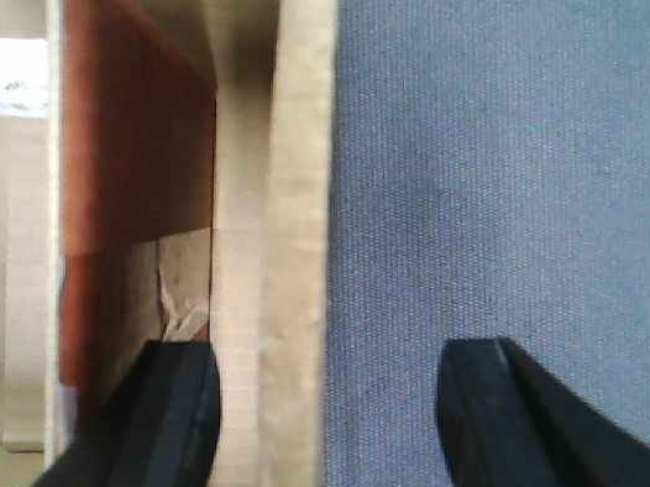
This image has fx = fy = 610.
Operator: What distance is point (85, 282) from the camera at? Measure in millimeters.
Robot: 112
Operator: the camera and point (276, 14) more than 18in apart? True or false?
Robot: False
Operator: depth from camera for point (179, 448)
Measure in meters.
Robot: 0.085
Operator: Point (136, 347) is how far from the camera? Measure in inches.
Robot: 5.6
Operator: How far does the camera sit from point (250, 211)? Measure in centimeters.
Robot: 24.2
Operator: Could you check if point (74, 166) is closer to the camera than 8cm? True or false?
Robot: False
